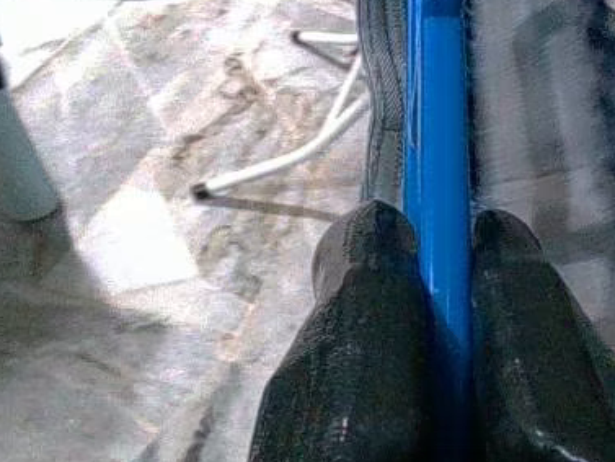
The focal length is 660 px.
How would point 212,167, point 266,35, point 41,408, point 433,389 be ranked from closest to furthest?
1. point 433,389
2. point 41,408
3. point 212,167
4. point 266,35

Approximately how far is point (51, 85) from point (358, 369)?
1.303 meters

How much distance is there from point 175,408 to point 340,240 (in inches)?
34.28

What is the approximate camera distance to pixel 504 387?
0.198ft

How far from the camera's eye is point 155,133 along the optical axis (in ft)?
3.925

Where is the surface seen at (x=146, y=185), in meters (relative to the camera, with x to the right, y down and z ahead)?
(-0.264, -0.075, 1.123)

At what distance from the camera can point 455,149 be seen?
0.087m

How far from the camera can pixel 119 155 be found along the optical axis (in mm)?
1158

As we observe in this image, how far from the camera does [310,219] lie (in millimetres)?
1085

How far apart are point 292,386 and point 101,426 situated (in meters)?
0.899

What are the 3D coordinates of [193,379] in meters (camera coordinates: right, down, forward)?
(-0.154, 0.203, 0.930)

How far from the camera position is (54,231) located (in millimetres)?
1059

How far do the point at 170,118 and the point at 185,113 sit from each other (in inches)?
1.10

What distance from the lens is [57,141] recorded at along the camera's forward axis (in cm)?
116.9

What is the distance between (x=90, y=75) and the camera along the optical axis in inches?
50.21

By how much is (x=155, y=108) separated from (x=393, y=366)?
122.8 centimetres

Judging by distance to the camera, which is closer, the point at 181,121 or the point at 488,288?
the point at 488,288

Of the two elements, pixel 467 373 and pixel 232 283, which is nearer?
pixel 467 373

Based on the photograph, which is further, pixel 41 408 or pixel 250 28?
pixel 250 28

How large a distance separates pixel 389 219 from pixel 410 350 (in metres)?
0.026

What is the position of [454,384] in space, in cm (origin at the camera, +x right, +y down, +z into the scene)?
(1.5, 1.6, 6.8)

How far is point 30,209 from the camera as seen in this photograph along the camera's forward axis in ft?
3.454

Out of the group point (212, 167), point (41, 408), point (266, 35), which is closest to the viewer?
point (41, 408)
